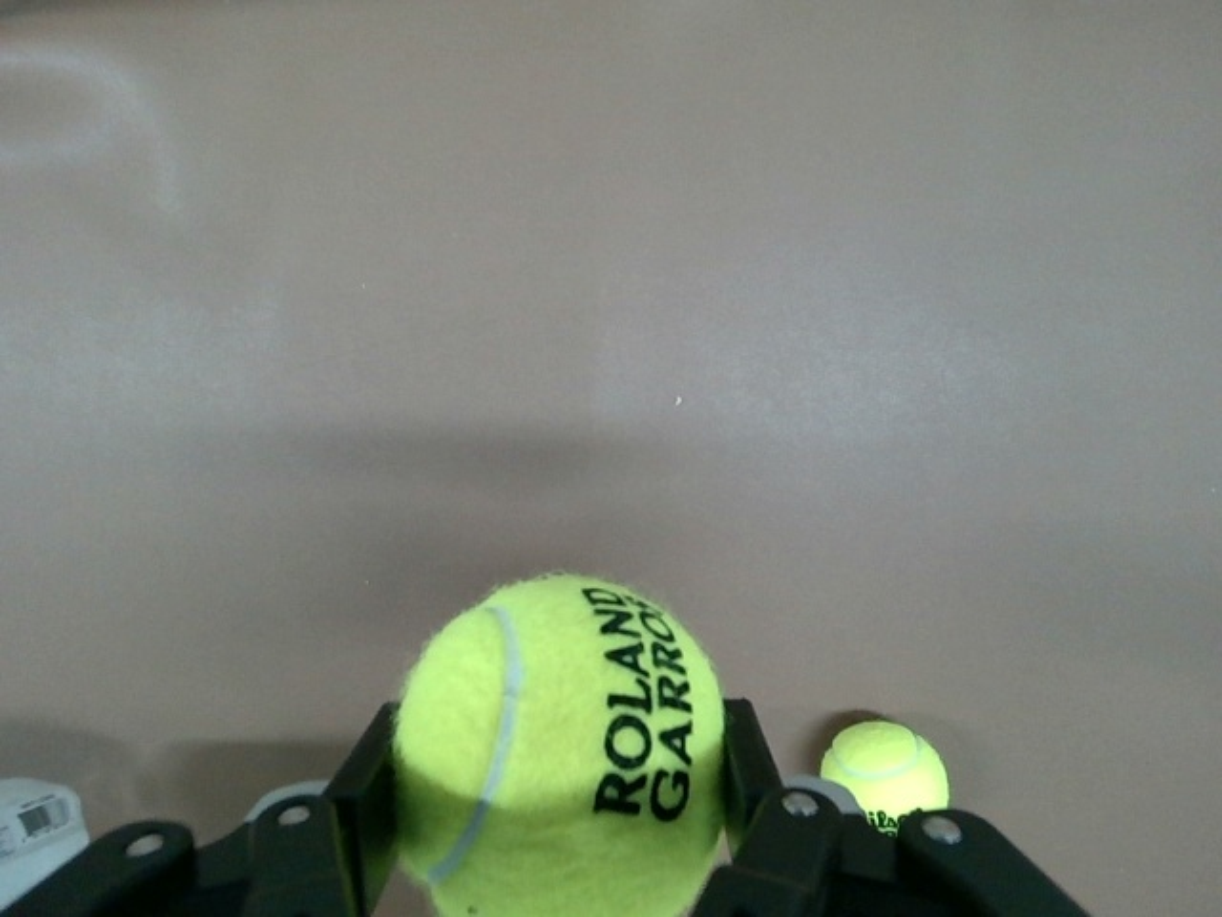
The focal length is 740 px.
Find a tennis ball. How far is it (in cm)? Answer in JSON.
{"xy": [562, 721], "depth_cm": 11.7}
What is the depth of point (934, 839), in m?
0.10
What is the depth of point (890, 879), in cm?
10.2
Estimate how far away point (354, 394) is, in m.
0.47
